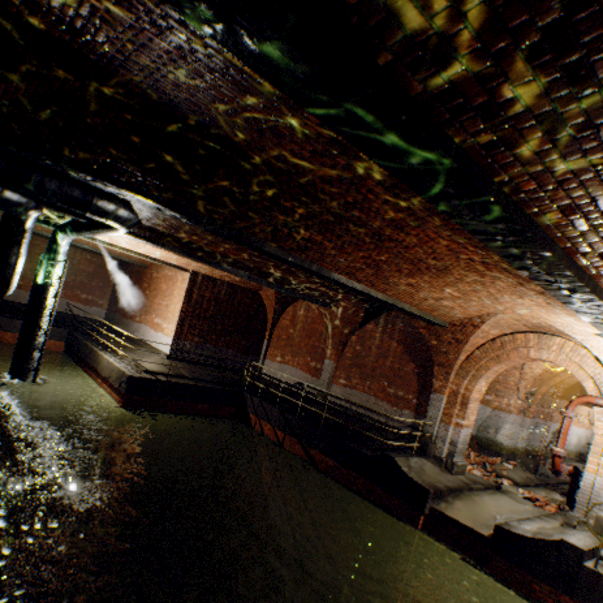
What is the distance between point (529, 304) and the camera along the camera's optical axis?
884 cm

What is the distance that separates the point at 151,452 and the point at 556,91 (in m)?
15.9

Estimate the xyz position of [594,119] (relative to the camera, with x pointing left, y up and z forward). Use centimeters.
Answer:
(-181, 112, 279)

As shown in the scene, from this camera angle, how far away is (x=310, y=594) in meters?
11.9

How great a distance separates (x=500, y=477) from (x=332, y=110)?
16.0 metres

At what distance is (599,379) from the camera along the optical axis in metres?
10.7

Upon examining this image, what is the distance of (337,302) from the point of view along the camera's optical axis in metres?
16.1

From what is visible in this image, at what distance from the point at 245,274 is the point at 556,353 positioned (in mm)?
9332

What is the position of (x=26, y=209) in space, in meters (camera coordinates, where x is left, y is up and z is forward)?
(5.36, 1.78, 7.98)

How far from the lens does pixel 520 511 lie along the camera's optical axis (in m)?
11.4

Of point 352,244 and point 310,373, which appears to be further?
point 310,373

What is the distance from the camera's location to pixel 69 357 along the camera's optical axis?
812 inches

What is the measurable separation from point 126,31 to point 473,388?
12.6 meters

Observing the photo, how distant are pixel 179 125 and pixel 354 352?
12966mm

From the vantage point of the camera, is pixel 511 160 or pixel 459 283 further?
pixel 459 283

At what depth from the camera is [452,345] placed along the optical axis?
13.1 metres

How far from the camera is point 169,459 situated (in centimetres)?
1554

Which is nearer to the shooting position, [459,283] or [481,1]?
[481,1]

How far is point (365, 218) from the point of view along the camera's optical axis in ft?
20.7

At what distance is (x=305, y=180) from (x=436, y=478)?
9.91m

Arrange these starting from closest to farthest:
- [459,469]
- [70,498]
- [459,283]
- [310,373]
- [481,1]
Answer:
[481,1]
[459,283]
[459,469]
[70,498]
[310,373]

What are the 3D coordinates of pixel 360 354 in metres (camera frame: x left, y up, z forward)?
(-2.26, -2.15, 16.41)

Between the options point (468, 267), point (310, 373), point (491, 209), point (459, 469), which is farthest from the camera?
point (310, 373)
